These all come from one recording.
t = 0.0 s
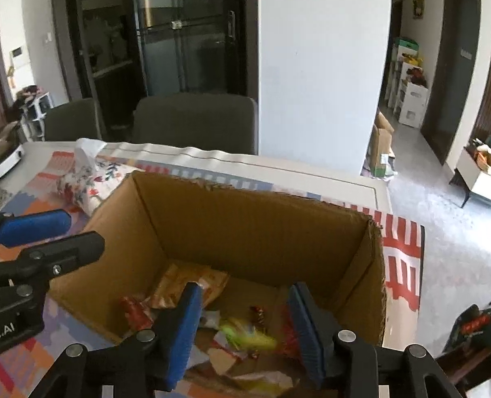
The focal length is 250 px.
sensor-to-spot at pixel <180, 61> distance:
128.3 centimetres.
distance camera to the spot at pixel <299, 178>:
47.9 centimetres.
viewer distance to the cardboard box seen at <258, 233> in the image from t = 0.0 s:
22.6 centimetres.
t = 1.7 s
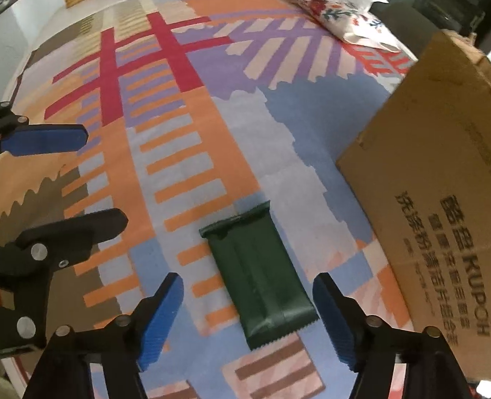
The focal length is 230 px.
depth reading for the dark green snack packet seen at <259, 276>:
14.0 centimetres.
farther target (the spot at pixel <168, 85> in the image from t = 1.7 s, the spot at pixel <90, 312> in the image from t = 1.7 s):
The spot at pixel <168, 85> in the image from t = 1.7 s.
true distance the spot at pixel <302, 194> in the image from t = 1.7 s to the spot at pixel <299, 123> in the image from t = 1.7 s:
7.2 centimetres.
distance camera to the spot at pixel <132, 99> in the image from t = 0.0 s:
225.6 centimetres.
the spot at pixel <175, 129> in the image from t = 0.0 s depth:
61.9 centimetres.
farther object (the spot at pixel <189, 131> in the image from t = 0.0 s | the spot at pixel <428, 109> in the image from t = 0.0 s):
The spot at pixel <428, 109> in the image from t = 0.0 s.
